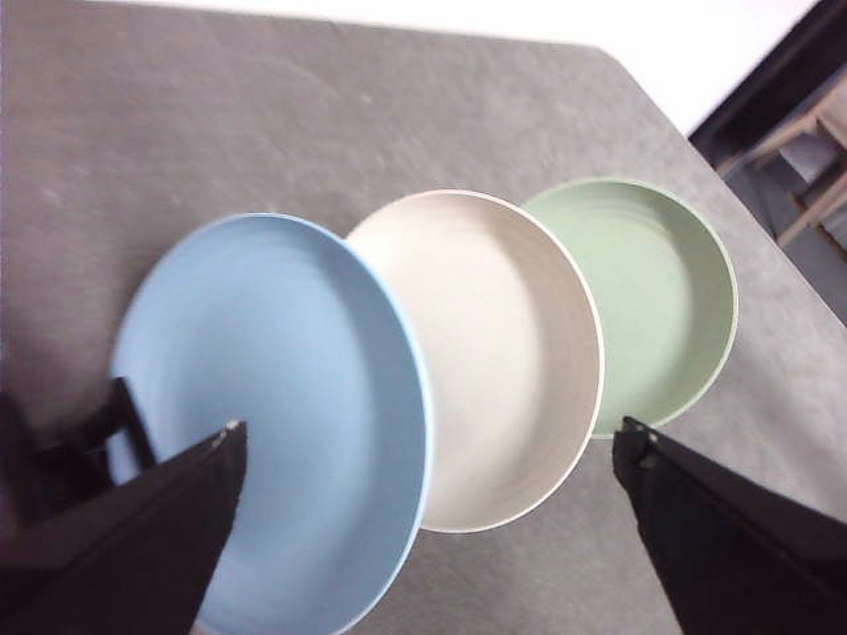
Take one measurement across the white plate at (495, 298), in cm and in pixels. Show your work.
Actual size: about 18.6 cm
Edge pixels: (450, 191), (533, 507)
Size in pixels = sqrt((533 - 450)^2 + (507 - 191)^2) = 327 px
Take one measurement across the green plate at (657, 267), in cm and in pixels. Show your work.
Actual size: about 18.2 cm
Edge pixels: (610, 179), (680, 412)
Size in pixels = sqrt((680 - 610)^2 + (412 - 179)^2) = 243 px
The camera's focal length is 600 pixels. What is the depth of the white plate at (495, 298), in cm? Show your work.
Distance = focal length * actual size / size in pixels = 600 * 18.6 / 327 = 34.1 cm
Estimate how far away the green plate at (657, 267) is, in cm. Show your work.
Distance = focal length * actual size / size in pixels = 600 * 18.2 / 243 = 44.9 cm
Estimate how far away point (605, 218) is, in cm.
48.0
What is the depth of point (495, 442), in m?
0.36
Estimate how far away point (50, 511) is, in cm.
29.7
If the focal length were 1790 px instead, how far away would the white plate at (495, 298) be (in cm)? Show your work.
Distance = focal length * actual size / size in pixels = 1790 * 18.6 / 327 = 101.8 cm
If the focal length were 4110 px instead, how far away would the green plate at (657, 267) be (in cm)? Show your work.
Distance = focal length * actual size / size in pixels = 4110 * 18.2 / 243 = 307.8 cm
